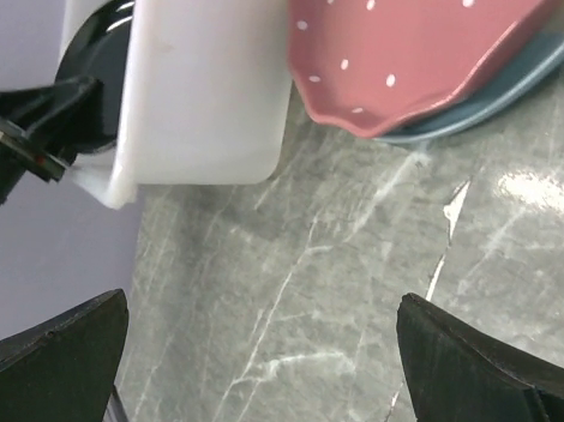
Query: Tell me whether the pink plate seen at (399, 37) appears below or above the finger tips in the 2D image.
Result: above
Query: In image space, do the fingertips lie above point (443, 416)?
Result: yes
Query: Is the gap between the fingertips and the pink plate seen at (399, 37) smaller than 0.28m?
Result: yes
